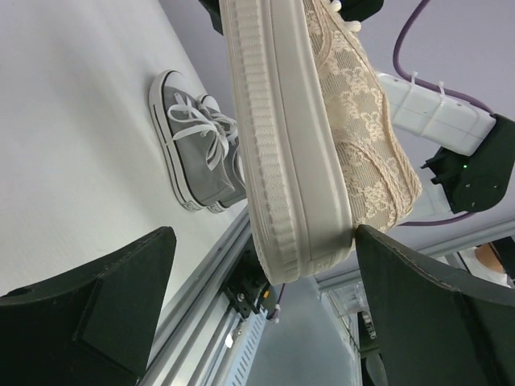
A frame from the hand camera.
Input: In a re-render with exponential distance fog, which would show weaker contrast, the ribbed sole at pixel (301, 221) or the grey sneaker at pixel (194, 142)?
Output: The grey sneaker.
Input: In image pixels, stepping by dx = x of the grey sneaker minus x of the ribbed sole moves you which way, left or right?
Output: Left.
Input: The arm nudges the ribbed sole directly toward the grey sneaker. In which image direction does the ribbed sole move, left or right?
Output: Left.
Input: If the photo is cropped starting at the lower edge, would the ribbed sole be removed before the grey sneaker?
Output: Yes.
